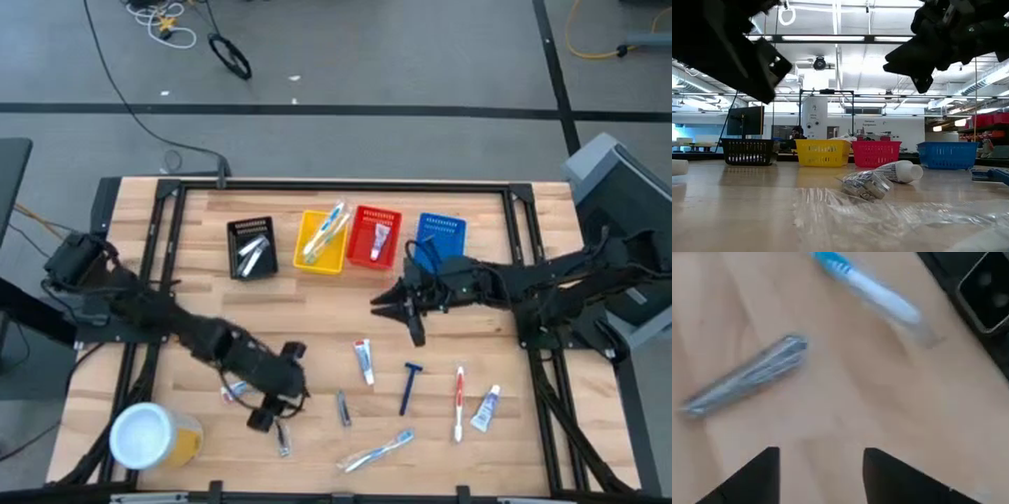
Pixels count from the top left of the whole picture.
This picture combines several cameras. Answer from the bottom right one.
1. distance camera the silvery packet located at [745, 376]
A rough figure will do.
8 inches.
2. Should the TCP slide left or right to align with the silvery packet located at [745, 376]?
Left.
